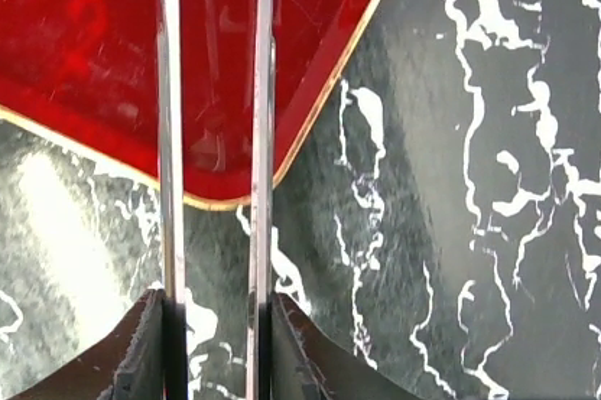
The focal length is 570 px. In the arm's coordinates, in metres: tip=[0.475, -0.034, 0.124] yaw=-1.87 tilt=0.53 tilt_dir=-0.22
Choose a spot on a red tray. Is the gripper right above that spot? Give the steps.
Red tray: at (20, 6)
Going straight down, the gripper lands at: (229, 193)
Error right in the image ≈ -0.084 m
Error up in the image ≈ 0.077 m
Image right, in the arm's axes = (cos(yaw), sin(yaw)) = (cos(-1.87), sin(-1.87)) = (-0.295, -0.956)
Image up, in the arm's axes = (-sin(yaw), cos(yaw)) = (0.956, -0.295)
Move = error right × image right + error up × image up = -0.084 × (-0.295, -0.956) + 0.077 × (0.956, -0.295) = (0.098, 0.058) m
Goal = tip + move = (0.475, -0.034) + (0.098, 0.058) = (0.573, 0.024) m
Distance to move = √(0.098² + 0.058²) = 0.114 m
Lined up (within 0.02 m)? 0.114 ≥ 0.02, so no
